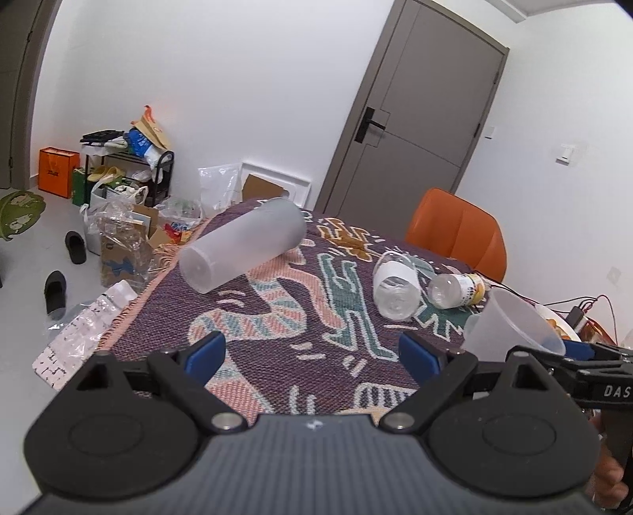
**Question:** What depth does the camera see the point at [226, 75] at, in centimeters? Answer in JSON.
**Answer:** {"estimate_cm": 148.4}

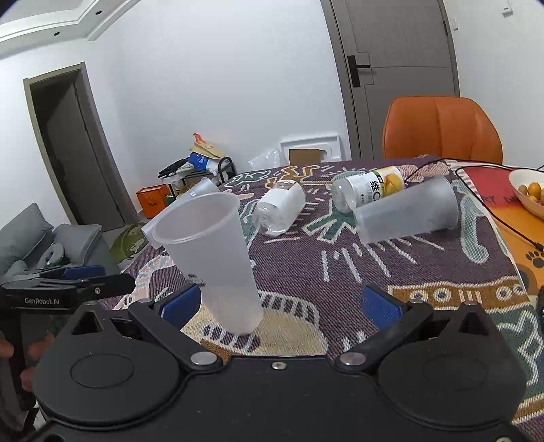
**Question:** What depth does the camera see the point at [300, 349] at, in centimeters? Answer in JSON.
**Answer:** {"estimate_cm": 24.7}

